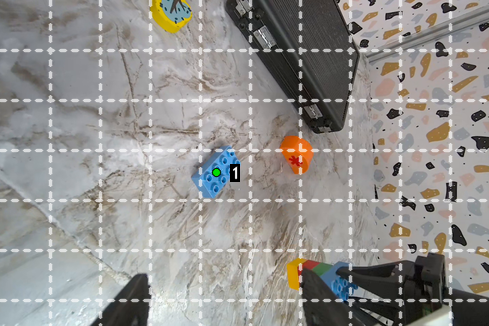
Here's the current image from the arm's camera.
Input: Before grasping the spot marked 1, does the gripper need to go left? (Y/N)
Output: Y.
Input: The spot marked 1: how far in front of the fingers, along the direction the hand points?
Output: About 0.180 m.
